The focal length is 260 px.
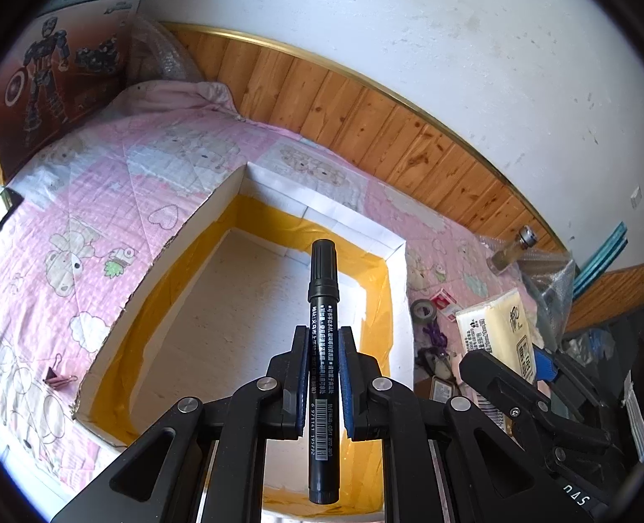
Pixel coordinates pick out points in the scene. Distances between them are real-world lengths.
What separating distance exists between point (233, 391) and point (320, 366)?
0.184 m

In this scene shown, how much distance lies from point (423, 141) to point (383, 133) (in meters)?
0.107

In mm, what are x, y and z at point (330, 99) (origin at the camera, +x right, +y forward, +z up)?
(22, 549, 401)

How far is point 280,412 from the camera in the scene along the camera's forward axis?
70 millimetres

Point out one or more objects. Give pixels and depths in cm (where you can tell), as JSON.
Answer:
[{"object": "tissue pack", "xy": [498, 333], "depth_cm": 9.7}, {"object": "open cardboard box", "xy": [320, 207], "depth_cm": 30.3}, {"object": "pink binder clip", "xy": [57, 377]}, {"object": "black marker", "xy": [323, 324], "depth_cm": 11.5}]

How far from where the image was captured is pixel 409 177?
673mm

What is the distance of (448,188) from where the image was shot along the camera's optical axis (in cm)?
67.3

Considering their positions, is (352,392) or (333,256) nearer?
(352,392)

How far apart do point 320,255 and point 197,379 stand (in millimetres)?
202

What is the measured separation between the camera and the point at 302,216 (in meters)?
0.317

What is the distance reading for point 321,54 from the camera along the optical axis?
0.468m

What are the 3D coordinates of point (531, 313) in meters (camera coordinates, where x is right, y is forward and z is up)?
(0.708, 0.647, -0.169)

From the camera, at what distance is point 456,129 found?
0.546m

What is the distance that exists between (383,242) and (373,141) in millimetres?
418

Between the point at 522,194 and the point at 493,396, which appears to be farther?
the point at 522,194

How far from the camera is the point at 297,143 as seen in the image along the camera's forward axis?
0.612m

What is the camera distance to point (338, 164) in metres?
0.626

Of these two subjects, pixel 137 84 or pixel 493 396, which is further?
pixel 137 84
